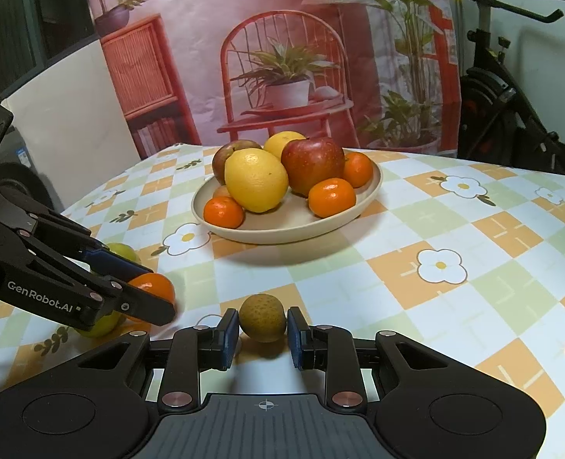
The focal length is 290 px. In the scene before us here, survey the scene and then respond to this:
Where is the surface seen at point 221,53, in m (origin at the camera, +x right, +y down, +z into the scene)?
(-0.175, -0.536, 0.747)

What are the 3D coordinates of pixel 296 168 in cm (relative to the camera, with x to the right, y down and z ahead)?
(1.3, -5.5, 26.1)

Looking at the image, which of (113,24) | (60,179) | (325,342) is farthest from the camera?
(60,179)

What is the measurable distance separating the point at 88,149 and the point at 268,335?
4.332 ft

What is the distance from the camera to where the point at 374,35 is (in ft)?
2.582

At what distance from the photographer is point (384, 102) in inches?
36.33

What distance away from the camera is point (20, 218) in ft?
0.428

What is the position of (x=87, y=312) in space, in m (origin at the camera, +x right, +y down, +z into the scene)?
(-0.092, 0.038, 0.110)

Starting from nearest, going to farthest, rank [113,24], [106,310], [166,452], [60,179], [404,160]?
[166,452], [106,310], [404,160], [113,24], [60,179]

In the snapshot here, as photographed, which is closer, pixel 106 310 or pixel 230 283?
pixel 106 310

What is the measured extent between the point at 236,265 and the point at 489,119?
1189 mm

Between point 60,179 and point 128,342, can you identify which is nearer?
point 128,342

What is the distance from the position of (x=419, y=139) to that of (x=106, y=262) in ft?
3.737

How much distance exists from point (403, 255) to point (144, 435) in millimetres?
202

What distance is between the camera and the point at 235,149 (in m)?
0.307

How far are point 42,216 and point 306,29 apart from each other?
896 mm

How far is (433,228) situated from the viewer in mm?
223

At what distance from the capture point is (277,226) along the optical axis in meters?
0.262

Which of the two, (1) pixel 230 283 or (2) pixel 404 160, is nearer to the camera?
(1) pixel 230 283

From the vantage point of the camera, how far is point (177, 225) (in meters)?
0.310

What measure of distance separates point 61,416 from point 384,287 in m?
0.184

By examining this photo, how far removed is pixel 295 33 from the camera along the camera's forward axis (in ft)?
2.466

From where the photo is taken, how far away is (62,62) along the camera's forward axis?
813 mm
